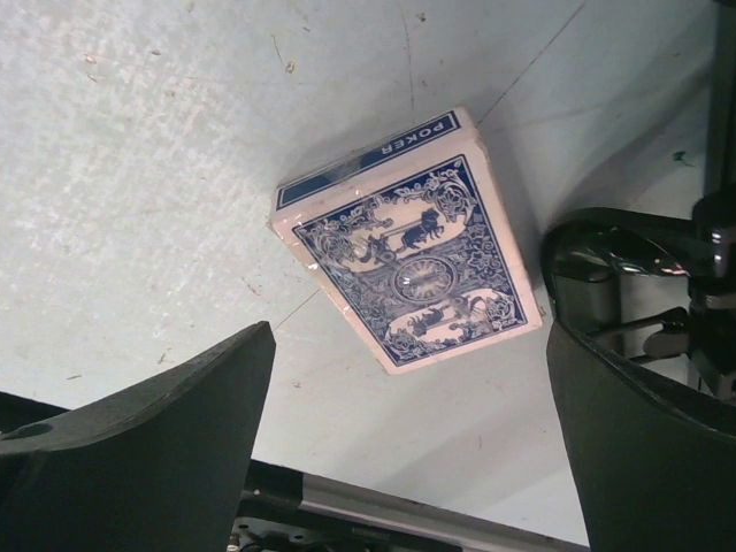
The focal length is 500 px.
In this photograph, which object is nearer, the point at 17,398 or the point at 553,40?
the point at 553,40

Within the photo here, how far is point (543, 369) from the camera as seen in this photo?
0.24 metres

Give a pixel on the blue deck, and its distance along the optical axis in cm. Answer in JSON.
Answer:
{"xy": [411, 270], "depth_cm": 16.4}

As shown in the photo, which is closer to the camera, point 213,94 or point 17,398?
point 213,94

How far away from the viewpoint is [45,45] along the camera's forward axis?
0.434ft

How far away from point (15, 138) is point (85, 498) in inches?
4.88

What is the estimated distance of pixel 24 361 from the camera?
0.21 m

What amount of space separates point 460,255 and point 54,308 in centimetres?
15.2

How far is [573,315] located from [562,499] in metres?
0.23

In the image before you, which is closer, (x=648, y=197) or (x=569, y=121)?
(x=569, y=121)

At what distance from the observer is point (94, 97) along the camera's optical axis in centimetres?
14.1

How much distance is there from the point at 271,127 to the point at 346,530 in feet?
0.96

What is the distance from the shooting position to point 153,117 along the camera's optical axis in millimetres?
146

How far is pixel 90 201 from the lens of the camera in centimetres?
16.4

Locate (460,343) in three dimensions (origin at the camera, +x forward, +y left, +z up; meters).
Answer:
(0.191, -0.036, -0.026)

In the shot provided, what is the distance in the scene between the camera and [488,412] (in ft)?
0.86

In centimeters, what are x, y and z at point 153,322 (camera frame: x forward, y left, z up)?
(20.3, 8.4, -1.8)

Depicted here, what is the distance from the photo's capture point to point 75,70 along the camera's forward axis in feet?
0.45
